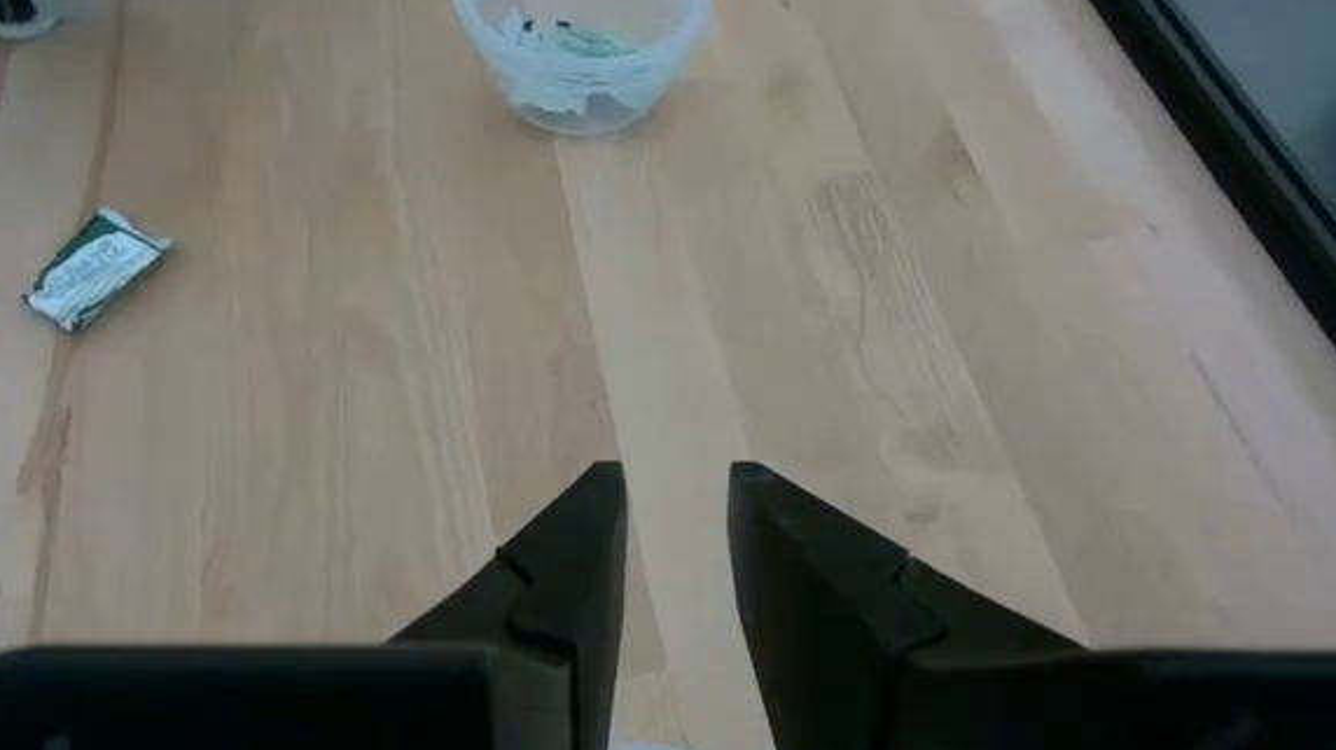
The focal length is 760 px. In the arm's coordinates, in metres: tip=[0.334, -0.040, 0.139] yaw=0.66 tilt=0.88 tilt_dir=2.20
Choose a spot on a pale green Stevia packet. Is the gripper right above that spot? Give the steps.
Pale green Stevia packet: at (110, 253)
Spot straight below the gripper: (616, 657)
Offset right in the image ≈ -0.194 m
Offset up in the image ≈ 0.139 m
Image right, in the arm's axes = (cos(yaw), sin(yaw)) = (cos(0.66), sin(0.66)) = (0.790, 0.613)
Image up, in the arm's axes = (-sin(yaw), cos(yaw)) = (-0.613, 0.790)
Move = offset right × image right + offset up × image up = -0.194 × (0.790, 0.613) + 0.139 × (-0.613, 0.790) = (-0.238, -0.009) m
Goal = tip + move = (0.334, -0.040) + (-0.238, -0.009) = (0.096, -0.049) m
Length of the move = √((-0.238)² + (-0.009)²) = 0.238 m
Lined up (within 0.02 m)? 0.238 ≥ 0.02, so no
